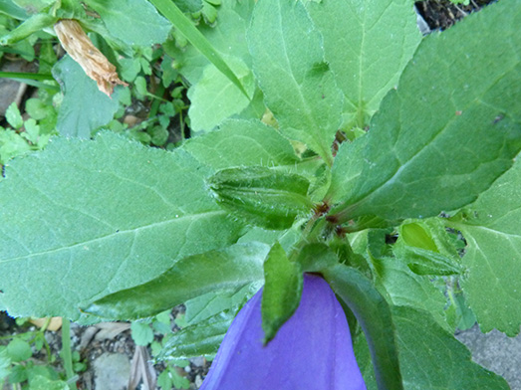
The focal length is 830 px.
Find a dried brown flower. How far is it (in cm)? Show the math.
Position in the image: (87, 55)
Opposite edges: (58, 21), (113, 92)
Size in the image = sqrt((113 - 58)**2 + (92 - 21)**2) = 90 px
True size ~ 3.7 cm
Distance from the camera = focal length * true size / size in the image = 830 * 3.7 / 90 = 34.1 cm
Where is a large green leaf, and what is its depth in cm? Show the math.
Position in the image: (186, 283)
Opposite edges: (89, 312), (266, 253)
Size in the image = sqrt((266 - 89)**2 + (312 - 253)**2) = 187 px
True size ~ 5.2 cm
Distance from the camera = focal length * true size / size in the image = 830 * 5.2 / 187 = 23.1 cm
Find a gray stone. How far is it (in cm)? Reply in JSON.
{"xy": [111, 375], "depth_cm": 44.2}
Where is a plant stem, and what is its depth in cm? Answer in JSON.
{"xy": [69, 362], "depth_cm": 42.2}
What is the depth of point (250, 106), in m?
0.372
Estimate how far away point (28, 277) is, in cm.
26.3
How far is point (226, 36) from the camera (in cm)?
38.0
